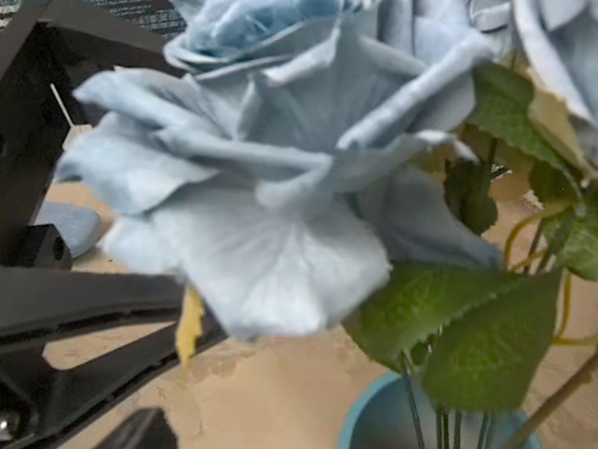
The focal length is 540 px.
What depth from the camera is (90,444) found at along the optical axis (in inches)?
17.83

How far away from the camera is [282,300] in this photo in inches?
3.36

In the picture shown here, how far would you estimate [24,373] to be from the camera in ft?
0.570

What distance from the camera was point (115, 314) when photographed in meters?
0.159

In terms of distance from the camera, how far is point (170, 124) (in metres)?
0.093

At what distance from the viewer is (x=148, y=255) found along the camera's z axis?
0.095 m

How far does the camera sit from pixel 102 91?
107 mm

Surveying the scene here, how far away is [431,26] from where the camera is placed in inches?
3.53
